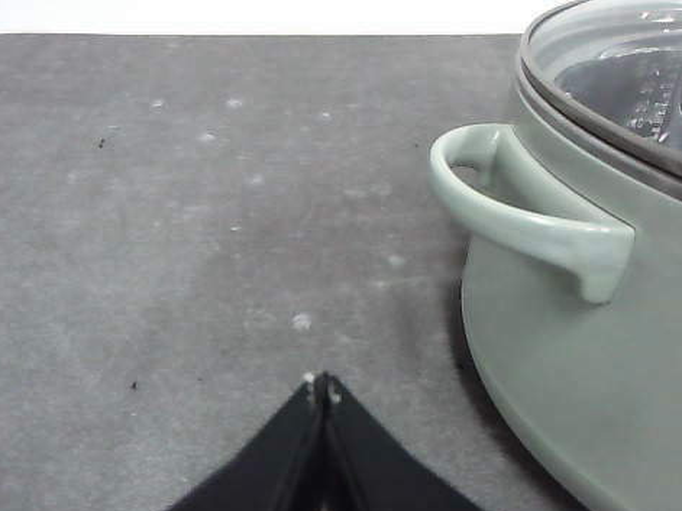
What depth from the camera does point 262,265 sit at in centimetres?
36.3

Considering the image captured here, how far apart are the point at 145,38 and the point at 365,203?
412 mm

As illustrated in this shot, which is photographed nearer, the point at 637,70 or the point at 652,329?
the point at 652,329

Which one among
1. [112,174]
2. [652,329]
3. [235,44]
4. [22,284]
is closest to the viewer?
[652,329]

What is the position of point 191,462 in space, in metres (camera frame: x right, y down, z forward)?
(-0.058, 0.080, 0.252)

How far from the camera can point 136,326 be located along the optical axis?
31.7 cm

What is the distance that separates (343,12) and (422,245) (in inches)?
17.43

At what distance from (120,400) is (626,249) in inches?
8.15

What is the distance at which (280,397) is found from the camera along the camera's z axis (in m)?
0.282

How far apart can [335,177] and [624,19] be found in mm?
209

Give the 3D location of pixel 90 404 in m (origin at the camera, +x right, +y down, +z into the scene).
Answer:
(-0.106, 0.063, 0.274)

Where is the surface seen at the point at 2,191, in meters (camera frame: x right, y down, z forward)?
(-0.219, -0.041, 0.421)

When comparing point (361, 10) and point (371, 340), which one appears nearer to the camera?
point (371, 340)

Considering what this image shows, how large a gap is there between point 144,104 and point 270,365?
1.107ft

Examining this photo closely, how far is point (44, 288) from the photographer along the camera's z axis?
338 mm

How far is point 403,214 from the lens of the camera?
16.28 inches

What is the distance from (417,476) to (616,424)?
0.420 feet

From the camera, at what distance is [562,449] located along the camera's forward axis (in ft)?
0.711

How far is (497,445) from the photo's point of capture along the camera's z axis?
10.41 inches

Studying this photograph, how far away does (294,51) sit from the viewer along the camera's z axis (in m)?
0.685

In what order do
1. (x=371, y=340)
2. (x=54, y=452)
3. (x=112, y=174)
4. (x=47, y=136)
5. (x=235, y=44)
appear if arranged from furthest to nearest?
(x=235, y=44)
(x=47, y=136)
(x=112, y=174)
(x=371, y=340)
(x=54, y=452)

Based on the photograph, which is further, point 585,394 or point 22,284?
point 22,284

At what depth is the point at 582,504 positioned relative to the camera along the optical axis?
238 mm
